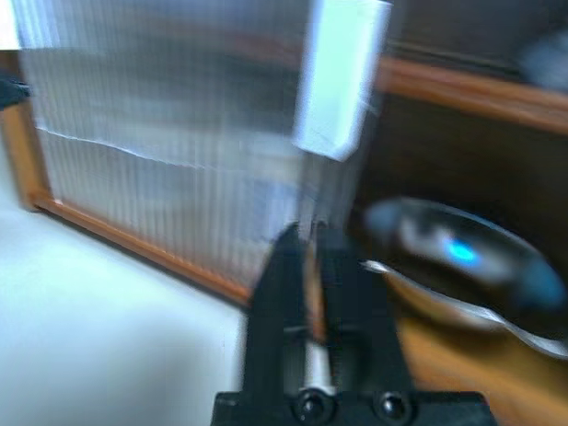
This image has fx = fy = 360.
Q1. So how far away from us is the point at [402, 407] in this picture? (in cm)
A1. 6.0 cm.

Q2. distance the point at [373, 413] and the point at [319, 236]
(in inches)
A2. 2.1 in.

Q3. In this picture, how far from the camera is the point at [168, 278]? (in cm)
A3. 29.5 cm.

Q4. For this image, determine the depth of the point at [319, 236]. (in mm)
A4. 105 mm.

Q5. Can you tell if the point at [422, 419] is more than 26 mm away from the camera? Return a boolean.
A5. True

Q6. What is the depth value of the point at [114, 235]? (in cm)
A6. 31.2 cm.

